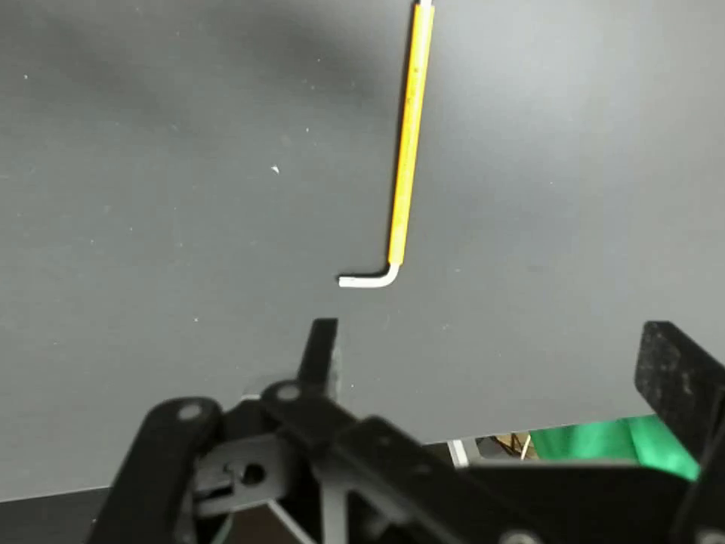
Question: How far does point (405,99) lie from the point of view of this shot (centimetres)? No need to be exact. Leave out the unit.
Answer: 26

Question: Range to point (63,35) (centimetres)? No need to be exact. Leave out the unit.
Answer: 23

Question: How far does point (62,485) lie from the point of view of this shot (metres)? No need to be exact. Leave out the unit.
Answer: 0.38

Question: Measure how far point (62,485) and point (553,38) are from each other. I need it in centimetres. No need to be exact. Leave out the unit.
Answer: 40

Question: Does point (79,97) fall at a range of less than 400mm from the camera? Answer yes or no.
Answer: Yes

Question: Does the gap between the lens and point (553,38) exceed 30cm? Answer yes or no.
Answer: No

